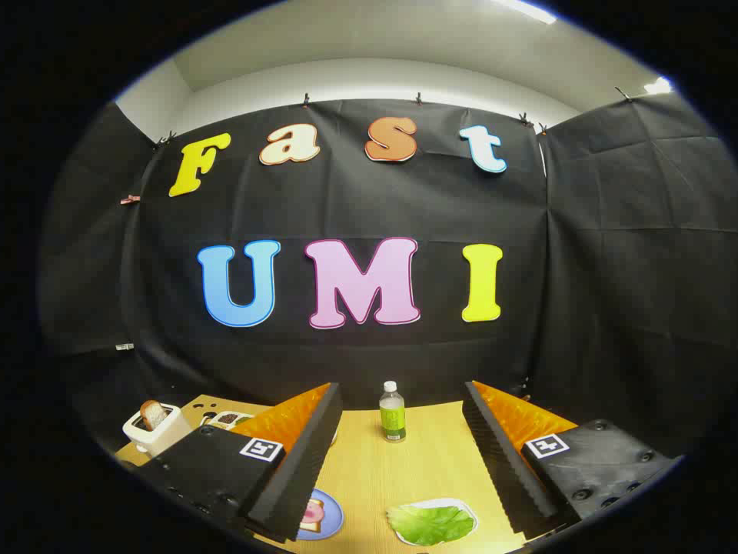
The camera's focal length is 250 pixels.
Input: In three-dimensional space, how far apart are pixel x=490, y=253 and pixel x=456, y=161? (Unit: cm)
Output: ~42.5 cm.
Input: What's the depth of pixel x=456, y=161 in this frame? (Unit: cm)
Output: ~82.8 cm.
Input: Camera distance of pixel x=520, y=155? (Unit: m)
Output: ~0.834 m.
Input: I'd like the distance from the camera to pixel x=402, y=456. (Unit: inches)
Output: ~17.9 in.
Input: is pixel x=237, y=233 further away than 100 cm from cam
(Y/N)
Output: N.
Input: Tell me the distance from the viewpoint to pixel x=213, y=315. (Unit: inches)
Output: ~30.9 in.
